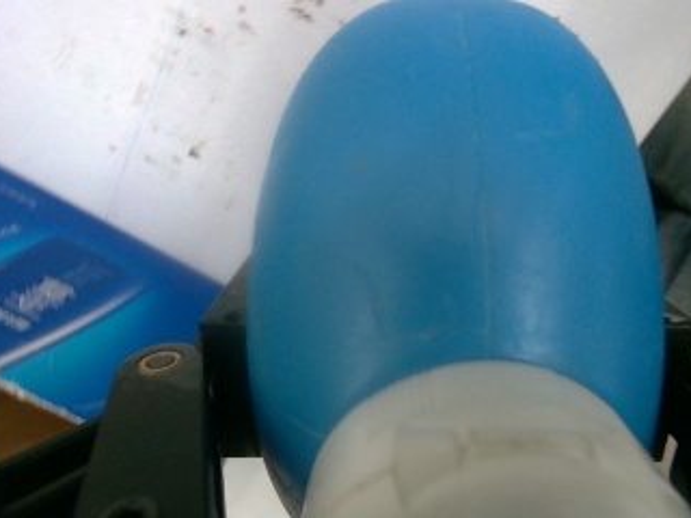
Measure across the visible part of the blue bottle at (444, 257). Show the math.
Physical size ≈ 6.3 cm
Endpoints: (253, 257), (657, 257)
Size in the image = 657 - 253 = 404 px
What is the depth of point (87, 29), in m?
0.298
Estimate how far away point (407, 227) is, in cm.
6.7
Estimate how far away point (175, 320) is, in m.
0.292
